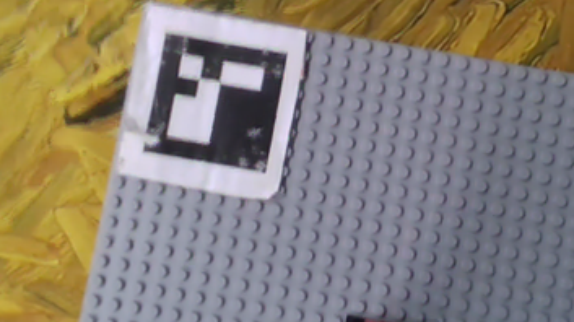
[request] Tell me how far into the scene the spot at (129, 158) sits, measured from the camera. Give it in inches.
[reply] 11.9 inches
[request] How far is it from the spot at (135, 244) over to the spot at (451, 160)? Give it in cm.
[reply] 13.0 centimetres
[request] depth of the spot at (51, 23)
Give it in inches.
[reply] 12.3 inches
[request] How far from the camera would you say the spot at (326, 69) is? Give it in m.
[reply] 0.297 metres
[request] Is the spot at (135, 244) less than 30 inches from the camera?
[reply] yes
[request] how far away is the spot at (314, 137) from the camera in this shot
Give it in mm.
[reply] 297 millimetres
